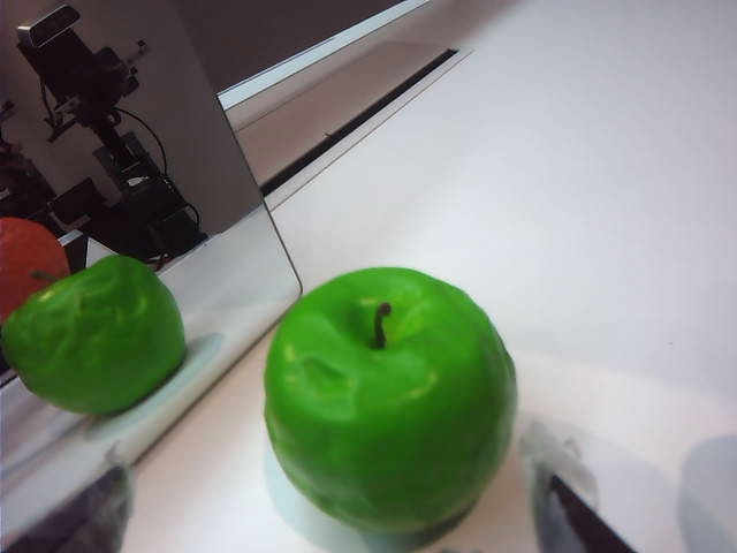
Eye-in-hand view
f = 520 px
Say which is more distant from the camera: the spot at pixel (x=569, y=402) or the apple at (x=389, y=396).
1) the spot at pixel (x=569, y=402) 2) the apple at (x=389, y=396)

1) the spot at pixel (x=569, y=402)

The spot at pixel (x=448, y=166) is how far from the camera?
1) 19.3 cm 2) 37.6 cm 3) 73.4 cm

2) 37.6 cm

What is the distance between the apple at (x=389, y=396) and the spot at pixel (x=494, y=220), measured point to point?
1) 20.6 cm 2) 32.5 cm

1) 20.6 cm

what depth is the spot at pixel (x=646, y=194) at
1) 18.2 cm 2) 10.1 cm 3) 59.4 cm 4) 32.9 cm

4) 32.9 cm

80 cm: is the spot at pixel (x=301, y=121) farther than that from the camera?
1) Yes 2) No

2) No

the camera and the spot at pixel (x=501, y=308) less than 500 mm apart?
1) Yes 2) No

1) Yes

